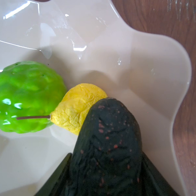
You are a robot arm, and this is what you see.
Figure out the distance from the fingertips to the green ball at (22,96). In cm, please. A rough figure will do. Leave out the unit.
9
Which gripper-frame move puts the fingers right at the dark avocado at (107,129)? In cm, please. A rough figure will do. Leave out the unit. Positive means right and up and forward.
[0, 4, -1]
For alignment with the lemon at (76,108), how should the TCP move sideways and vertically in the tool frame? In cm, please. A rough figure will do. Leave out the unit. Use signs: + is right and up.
[-2, 3]
